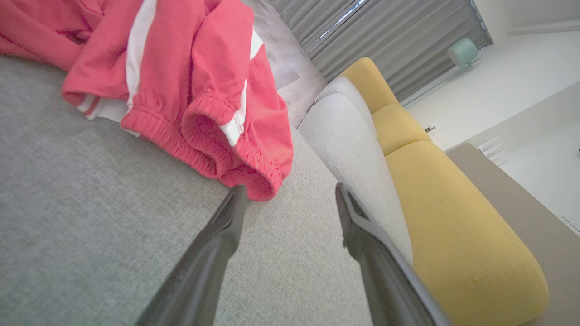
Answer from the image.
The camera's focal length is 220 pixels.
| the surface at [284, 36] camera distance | 104 in. |
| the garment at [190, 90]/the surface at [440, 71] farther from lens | The surface at [440, 71]. |
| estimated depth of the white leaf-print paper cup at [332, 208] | White leaf-print paper cup not visible. |
